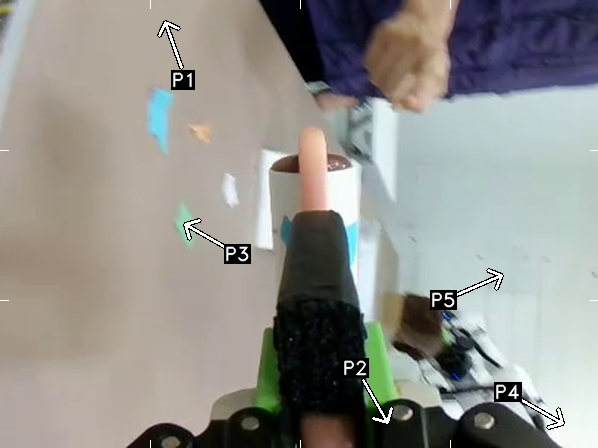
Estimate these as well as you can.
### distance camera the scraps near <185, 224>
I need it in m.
About 0.40 m.

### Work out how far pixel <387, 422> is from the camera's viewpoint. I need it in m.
About 0.10 m.

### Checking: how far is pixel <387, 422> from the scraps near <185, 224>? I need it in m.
About 0.32 m.

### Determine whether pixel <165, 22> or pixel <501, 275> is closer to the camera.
Pixel <165, 22>.

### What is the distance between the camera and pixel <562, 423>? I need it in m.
About 3.14 m.

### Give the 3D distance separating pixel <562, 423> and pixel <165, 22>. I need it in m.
About 3.69 m.

